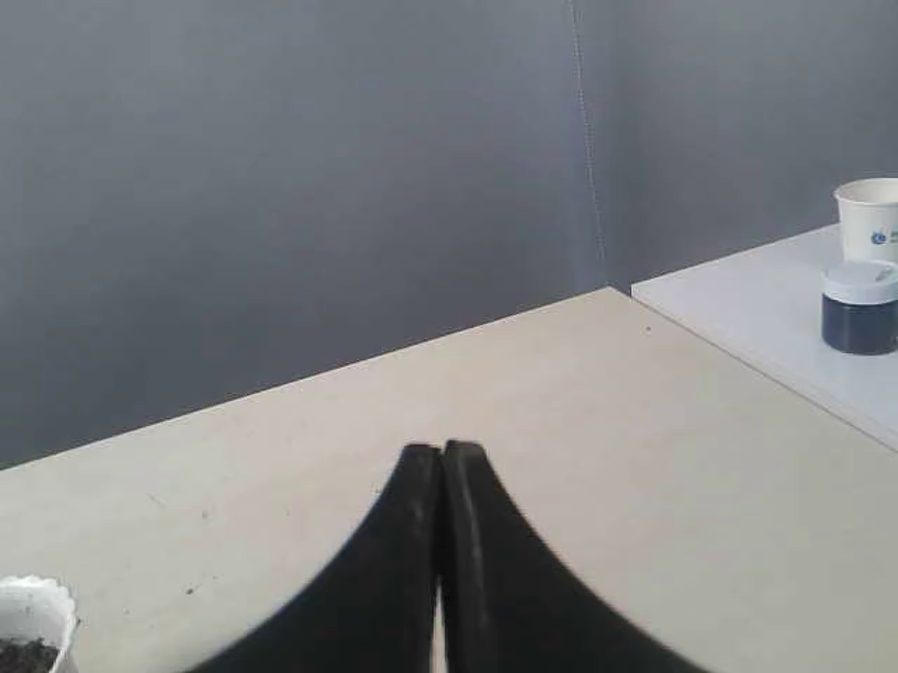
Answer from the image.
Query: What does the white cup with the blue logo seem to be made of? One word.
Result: Paper
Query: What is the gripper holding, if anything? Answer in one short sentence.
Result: The gripper doesn't appear to be holding anything.
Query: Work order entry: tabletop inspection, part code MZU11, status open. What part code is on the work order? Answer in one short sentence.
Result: The part code is MZU11.
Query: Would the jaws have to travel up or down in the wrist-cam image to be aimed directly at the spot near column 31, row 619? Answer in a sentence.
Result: Go down.
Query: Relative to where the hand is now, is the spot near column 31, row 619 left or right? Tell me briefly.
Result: Left, that's it.
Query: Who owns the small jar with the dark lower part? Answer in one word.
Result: Unknown
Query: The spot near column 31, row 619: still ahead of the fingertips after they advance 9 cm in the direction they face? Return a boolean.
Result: True
